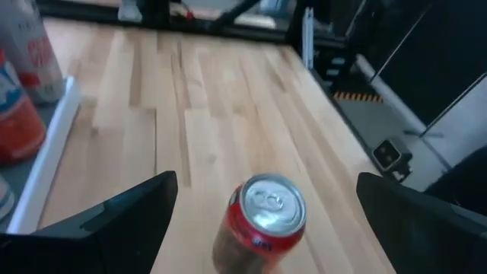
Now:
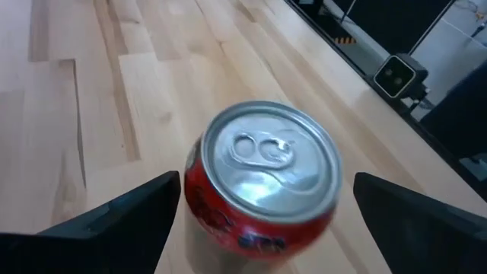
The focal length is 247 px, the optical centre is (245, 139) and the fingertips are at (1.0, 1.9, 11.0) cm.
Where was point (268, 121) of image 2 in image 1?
[274, 185]
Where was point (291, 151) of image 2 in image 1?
[282, 203]
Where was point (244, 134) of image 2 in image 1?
[260, 191]
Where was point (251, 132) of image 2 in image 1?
[263, 190]
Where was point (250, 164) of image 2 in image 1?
[261, 206]
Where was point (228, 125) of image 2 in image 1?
[255, 185]
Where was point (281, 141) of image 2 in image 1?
[277, 197]
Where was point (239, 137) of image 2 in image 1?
[257, 192]
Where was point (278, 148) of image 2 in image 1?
[275, 201]
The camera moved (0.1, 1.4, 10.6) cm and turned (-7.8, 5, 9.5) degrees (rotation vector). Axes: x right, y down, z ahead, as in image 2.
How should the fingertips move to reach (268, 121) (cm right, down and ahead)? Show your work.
Same point in image 1: (274, 185)
Lens distortion: small
Corrected for the turn = (274, 185) rotated by (7.8, -5, -9.5) degrees = (256, 147)
Parallax in y = 147 - 121 = 26 px
Pixels from centre = 147 - 139 = 8 px
Depth = (focal length · move down - pixels from centre · move ahead) / parallax = (247 · 1.4 - 8 · 10.6) / 26 = (345.8 - 84.8) / 26 = 261 / 26 = 10.0 cm
Right of the camera = (x - centre x) · depth / focal length = (268 - 245) · 10.0 / 247 = 0.9 cm
Down from the camera = (y - centre y) · depth / focal length = (121 - 139) · 10.0 / 247 = -0.7 cm
From the fingertips = (right, down, depth) - fingertips = (0.9, -0.7, 10.0) - (1.0, 1.9, 11.0) = (-0.1, -2.6, -1.0) cm
Between the fingers? no
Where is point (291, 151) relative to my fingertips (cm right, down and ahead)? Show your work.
Same point in image 1: (282, 203)
Lens distortion: small
Corrected for the turn = (282, 203) rotated by (7.8, -5, -9.5) degrees = (267, 163)
Parallax in x = 267 - 291 = -24 px
Pixels from centre = 267 - 245 = 22 px
Depth = (focal length · move right - pixels from centre · move ahead) / parallax = (247 · 0.1 - 22 · 10.6) / (-24) = (24.7 - 233.2) / (-24) = -208.5 / (-24) = 8.7 cm
Right of the camera = (x - centre x) · depth / focal length = (291 - 245) · 8.7 / 247 = 1.6 cm
Down from the camera = (y - centre y) · depth / focal length = (151 - 139) · 8.7 / 247 = 0.4 cm
From the fingertips = (right, down, depth) - fingertips = (1.6, 0.4, 8.7) - (1.0, 1.9, 11.0) = (0.6, -1.5, -2.3) cm
Between the fingers? no
